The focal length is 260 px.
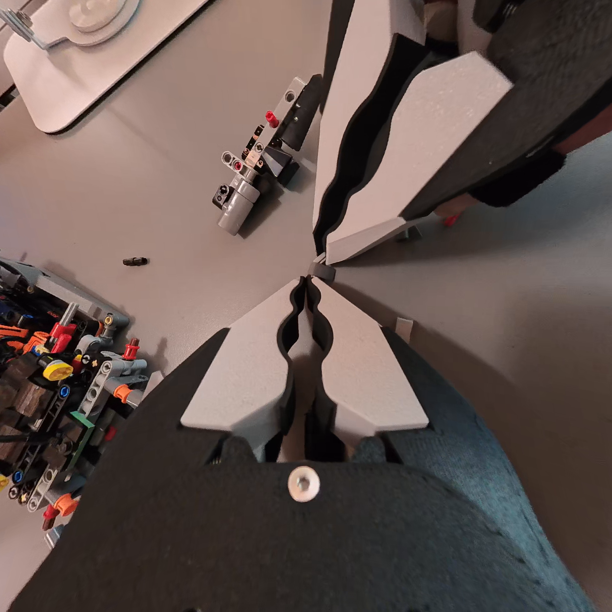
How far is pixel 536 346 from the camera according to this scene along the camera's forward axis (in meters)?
0.125

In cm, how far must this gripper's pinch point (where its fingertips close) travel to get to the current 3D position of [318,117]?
11.6

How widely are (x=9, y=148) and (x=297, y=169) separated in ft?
0.956

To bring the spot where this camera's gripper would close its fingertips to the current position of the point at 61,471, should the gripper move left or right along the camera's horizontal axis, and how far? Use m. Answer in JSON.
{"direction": "left", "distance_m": 0.126}

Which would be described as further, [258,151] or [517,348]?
[258,151]

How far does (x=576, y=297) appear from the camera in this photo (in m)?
0.125

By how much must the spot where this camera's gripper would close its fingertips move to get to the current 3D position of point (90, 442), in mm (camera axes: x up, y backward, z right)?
(-98, -4, -131)

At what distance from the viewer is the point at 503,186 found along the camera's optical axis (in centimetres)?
8.8

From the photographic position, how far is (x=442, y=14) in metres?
0.080

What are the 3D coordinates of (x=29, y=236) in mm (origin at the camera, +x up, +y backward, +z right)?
(58, -216, -233)

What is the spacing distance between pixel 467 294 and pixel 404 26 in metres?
0.112

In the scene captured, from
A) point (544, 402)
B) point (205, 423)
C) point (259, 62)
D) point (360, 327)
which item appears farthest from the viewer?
point (259, 62)

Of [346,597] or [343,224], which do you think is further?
[343,224]

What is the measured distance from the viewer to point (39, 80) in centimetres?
24.5

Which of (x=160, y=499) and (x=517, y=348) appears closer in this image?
(x=160, y=499)

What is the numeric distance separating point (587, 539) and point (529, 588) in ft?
0.409

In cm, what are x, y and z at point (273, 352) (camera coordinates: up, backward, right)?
(-1.5, -8.4, -1.1)

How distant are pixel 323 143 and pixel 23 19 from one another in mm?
344

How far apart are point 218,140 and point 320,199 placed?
123 mm

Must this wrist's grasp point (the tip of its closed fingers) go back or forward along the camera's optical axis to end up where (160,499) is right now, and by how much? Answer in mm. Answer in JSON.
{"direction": "back", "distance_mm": 105}

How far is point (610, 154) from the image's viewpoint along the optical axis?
0.132m

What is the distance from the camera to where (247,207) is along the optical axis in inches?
6.20

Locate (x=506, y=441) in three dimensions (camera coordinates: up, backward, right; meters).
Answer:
(-0.064, -0.121, 0.094)

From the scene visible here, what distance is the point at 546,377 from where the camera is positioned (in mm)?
122

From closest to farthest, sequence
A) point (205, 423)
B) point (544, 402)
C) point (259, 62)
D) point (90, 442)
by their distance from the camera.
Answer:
point (205, 423) < point (544, 402) < point (90, 442) < point (259, 62)

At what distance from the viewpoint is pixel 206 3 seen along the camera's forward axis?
220 millimetres
